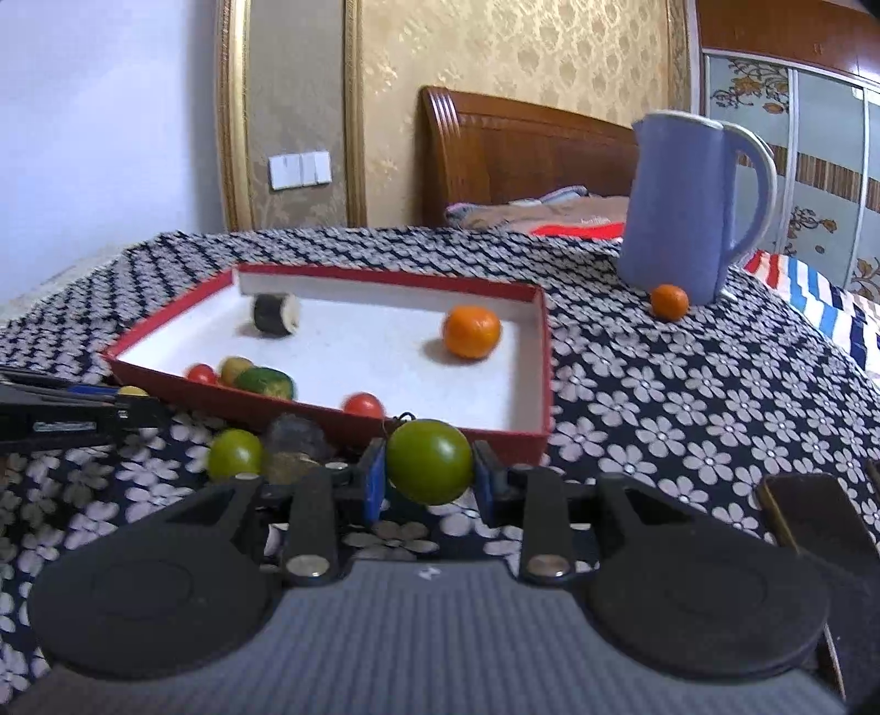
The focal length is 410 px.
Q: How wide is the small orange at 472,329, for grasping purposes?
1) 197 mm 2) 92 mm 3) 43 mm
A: 3) 43 mm
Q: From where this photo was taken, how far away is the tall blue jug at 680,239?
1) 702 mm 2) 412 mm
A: 2) 412 mm
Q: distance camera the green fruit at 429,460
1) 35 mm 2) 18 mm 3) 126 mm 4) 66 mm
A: 3) 126 mm
